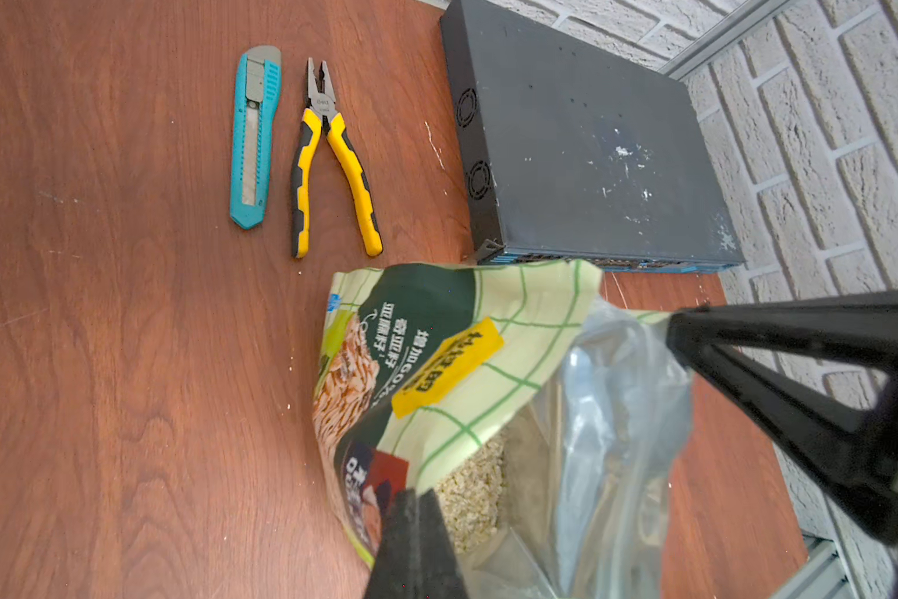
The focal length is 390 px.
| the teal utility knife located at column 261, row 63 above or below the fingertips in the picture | above |
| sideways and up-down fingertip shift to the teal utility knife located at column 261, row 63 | 5.2 inches left, then 3.6 inches up |
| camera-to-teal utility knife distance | 13.0 inches |
